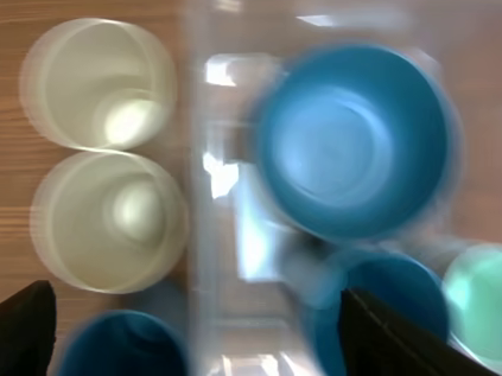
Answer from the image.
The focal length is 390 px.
To point right at the container @ <472, 18>, I need to shift 0.24 metres to the right and 0.04 metres up.
Right now, the grey-blue cup @ <356, 136> is 0.33 metres from the gripper tips.
Only counting the approach direction, the container @ <472, 18> is forward of the fingertip plane by 0.29 metres.
